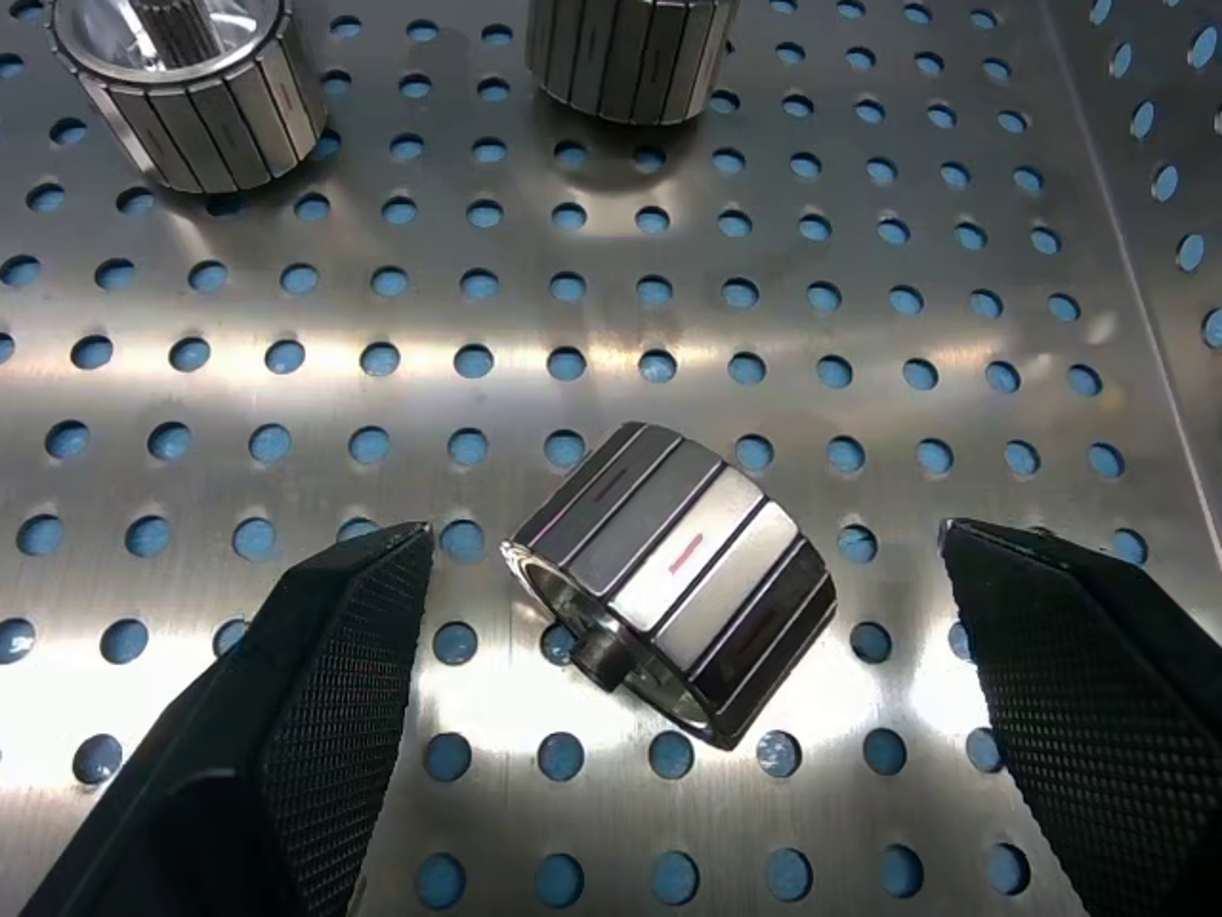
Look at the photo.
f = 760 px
Does a 9 cm opening suffice to grasp the metal roller near [694, 593] across its width?

Yes

For this image, determine the depth of the metal roller near [694, 593].

Roughly 9.3 cm

